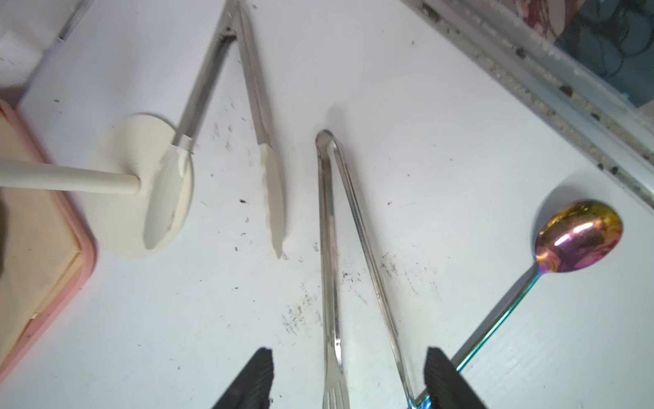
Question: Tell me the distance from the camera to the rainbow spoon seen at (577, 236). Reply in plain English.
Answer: I'd estimate 0.172 metres.

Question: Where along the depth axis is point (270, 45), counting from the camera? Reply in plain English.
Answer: Close to 0.272 metres.

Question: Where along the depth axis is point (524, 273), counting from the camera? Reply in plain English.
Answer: Looks like 0.197 metres.

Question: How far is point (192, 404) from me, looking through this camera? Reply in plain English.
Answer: Approximately 0.275 metres.

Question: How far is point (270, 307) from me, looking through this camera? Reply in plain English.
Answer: Around 0.257 metres.

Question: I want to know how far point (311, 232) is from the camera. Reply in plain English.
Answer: It's roughly 0.249 metres from the lens.

